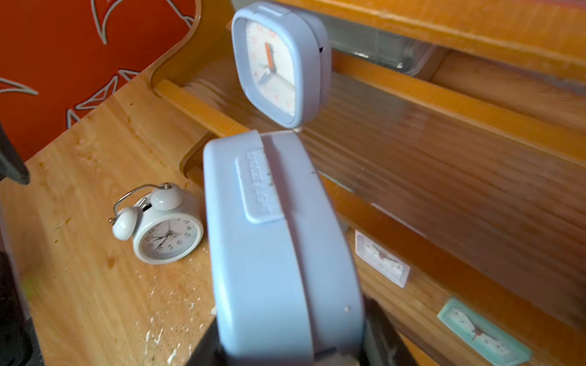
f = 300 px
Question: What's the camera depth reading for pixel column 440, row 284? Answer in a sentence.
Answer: Along the camera's viewing axis, pixel column 440, row 284 is 190 millimetres out.

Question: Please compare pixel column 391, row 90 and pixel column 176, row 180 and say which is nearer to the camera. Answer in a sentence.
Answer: Looking at pixel column 391, row 90 and pixel column 176, row 180, what sits nearer the lens is pixel column 391, row 90.

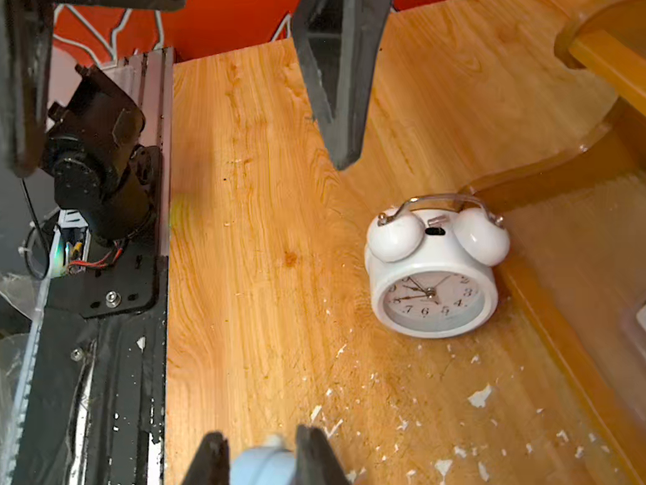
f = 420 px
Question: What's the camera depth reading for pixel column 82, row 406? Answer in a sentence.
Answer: Along the camera's viewing axis, pixel column 82, row 406 is 320 millimetres out.

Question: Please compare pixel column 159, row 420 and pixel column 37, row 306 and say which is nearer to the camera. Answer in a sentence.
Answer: Looking at pixel column 159, row 420 and pixel column 37, row 306, what sits nearer the lens is pixel column 159, row 420.

